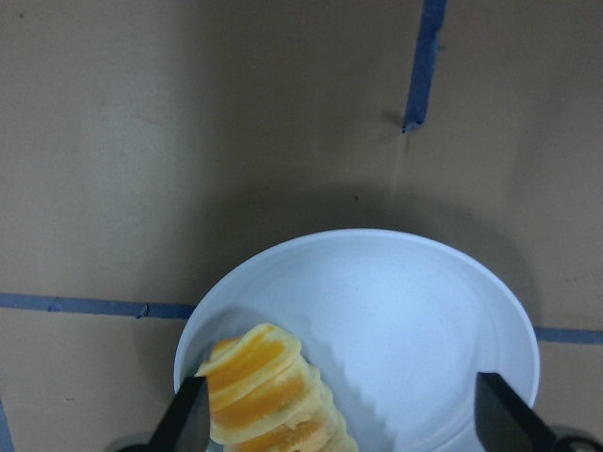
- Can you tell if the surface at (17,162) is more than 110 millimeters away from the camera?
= yes
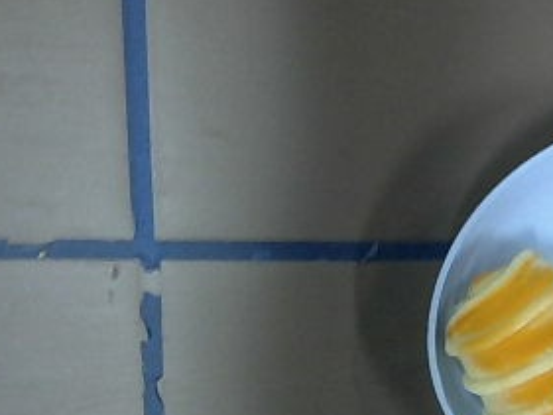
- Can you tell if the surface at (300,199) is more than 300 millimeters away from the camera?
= yes
